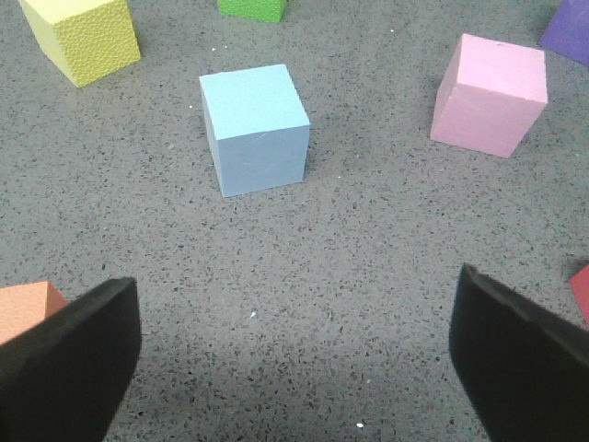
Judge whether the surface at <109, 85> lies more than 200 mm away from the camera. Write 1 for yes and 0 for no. 1
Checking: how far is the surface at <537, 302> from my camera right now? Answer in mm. 291 mm
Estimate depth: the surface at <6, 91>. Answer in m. 0.366 m
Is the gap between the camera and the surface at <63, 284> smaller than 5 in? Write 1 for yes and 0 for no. 0
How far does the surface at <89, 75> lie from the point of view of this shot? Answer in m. 0.371 m
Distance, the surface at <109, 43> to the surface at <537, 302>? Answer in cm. 36.7 cm
